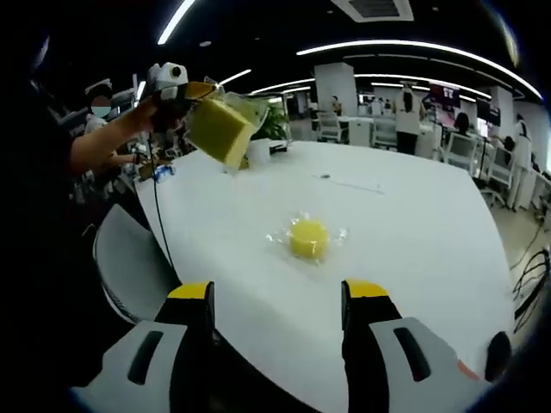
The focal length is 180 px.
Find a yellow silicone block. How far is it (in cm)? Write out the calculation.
Position in the image: (308, 240)
Edges: (290, 237), (327, 241)
Size in the image = √((327 - 290)² + (241 - 237)²) = 37 px
True size ≈ 7.5 cm
Depth = focal length · true size / size in the image = 180 · 7.5 / 37 = 36.5 cm
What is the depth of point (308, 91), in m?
4.980
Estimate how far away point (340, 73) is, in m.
4.218
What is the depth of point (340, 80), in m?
4.330
